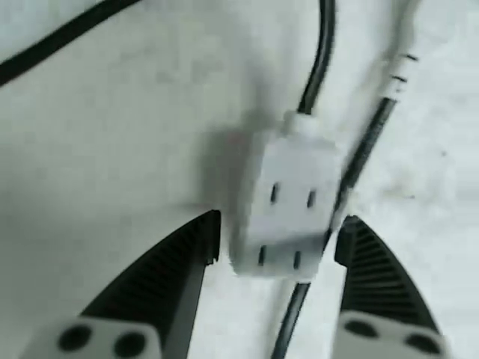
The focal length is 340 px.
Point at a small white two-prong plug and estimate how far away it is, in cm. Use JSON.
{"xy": [292, 179], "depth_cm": 11.6}
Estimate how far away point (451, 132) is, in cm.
13.1
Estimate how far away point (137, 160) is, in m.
0.129
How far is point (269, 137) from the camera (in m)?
0.114
